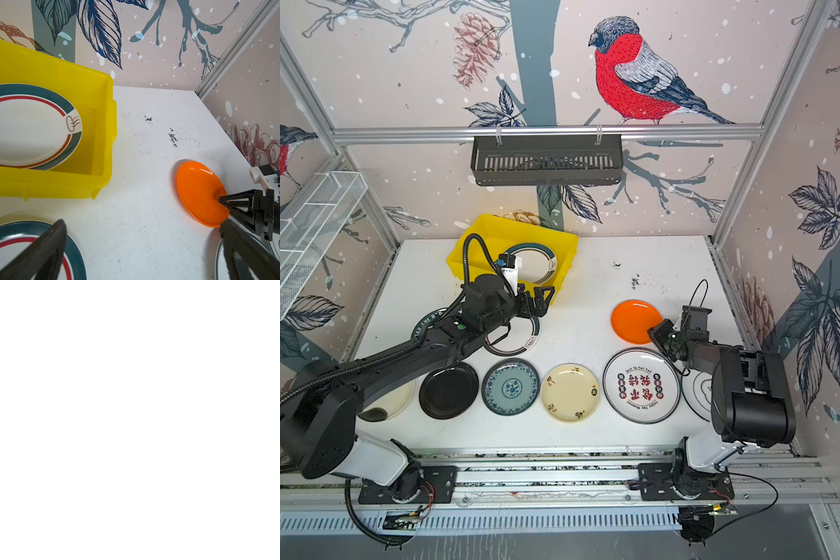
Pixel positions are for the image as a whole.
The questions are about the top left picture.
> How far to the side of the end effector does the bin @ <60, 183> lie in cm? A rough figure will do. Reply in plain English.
That's 10 centimetres left.
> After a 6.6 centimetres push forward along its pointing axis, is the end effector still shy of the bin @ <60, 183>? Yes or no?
yes
